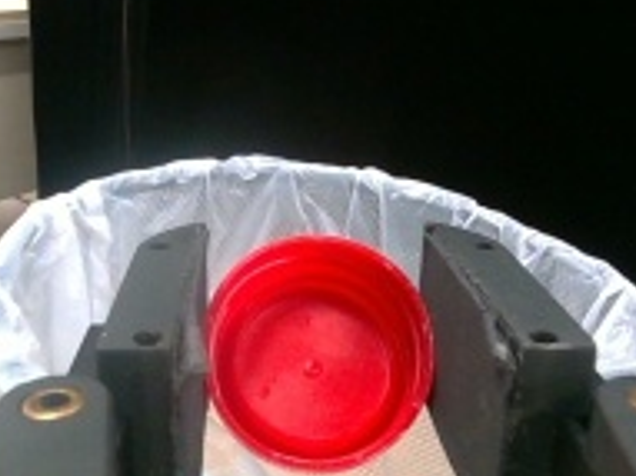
What is the Euclidean distance between the spot at pixel column 391, row 114 and the red lid at column 314, row 351? [meters] 1.35
Depth estimate for the spot at pixel column 231, row 4, please. [meters] 1.56
Depth estimate for the red lid at column 314, row 351, please. [meters] 0.11
What depth would a depth sensor at the camera report for the spot at pixel column 51, row 38? [meters] 1.45
Is the spot at pixel column 391, row 114 nearer the camera than the spot at pixel column 54, row 317 is? (Y/N) N
Give me the range from the camera to the spot at pixel column 517, row 138. [meters] 1.31
